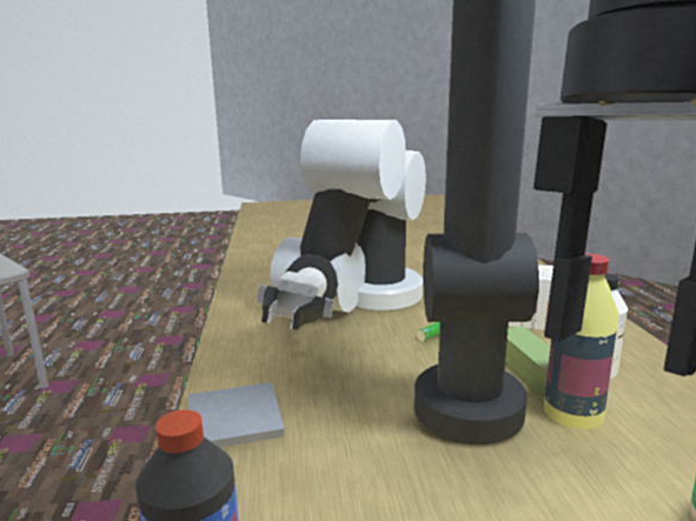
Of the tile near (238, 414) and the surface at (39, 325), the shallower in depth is the tile near (238, 414).
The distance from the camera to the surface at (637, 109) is 22.5 cm.
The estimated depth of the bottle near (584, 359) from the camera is 55.6 cm.
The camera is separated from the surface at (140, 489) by 36.1 cm.
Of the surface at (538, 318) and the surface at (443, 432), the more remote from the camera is the surface at (538, 318).
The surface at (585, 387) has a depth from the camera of 56.5 cm.
